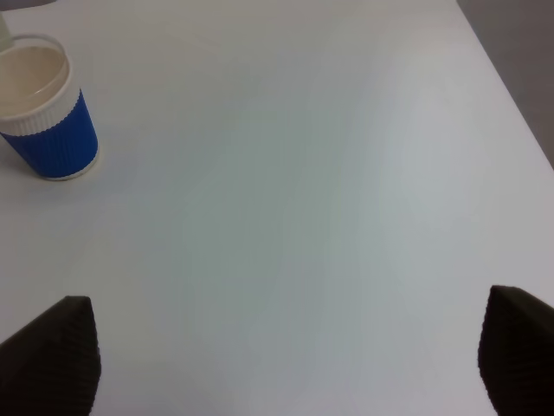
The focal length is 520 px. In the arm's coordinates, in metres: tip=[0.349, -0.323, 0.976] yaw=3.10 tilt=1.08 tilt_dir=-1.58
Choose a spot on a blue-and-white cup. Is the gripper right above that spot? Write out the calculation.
Blue-and-white cup: at (45, 119)
Where the gripper would land: below the picture
Gap right in the picture ≈ -0.178 m
Gap up in the picture ≈ 0.243 m
Picture right, in the arm's axes = (cos(yaw), sin(yaw)) = (cos(3.10), sin(3.10)) = (-0.999, 0.042)
Picture up, in the arm's axes = (-sin(yaw), cos(yaw)) = (-0.042, -0.999)
Move = gap right * picture right + gap up * picture up = -0.178 * (-0.999, 0.042) + 0.243 * (-0.042, -0.999) = (0.168, -0.250) m
New position = tip + move = (0.349, -0.323) + (0.168, -0.250) = (0.517, -0.573) m
Distance to move = sqrt(0.168^2 + (-0.250)^2) = 0.301 m
Lined up (within 0.02 m)? 0.301 >= 0.02, so no
